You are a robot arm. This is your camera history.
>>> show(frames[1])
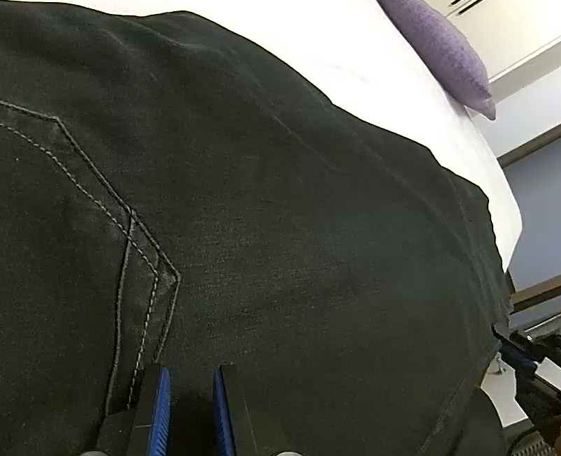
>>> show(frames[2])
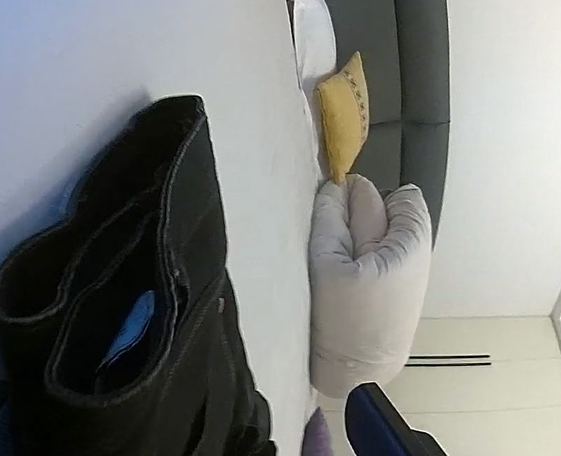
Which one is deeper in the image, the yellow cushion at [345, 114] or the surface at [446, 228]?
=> My answer is the surface at [446, 228].
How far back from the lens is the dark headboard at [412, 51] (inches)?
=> 74.4 inches from the camera.
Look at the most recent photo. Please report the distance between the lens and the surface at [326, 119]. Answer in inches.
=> Its depth is about 61.6 inches.
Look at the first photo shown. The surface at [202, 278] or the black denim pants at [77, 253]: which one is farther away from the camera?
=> The surface at [202, 278].
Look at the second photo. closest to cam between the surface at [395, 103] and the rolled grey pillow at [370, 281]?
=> It's the rolled grey pillow at [370, 281].
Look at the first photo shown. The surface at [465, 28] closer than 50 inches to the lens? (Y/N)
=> N
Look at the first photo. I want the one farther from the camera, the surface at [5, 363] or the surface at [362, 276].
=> It would be the surface at [362, 276].
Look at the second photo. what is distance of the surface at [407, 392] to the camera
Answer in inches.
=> The surface at [407, 392] sits about 113.9 inches away.
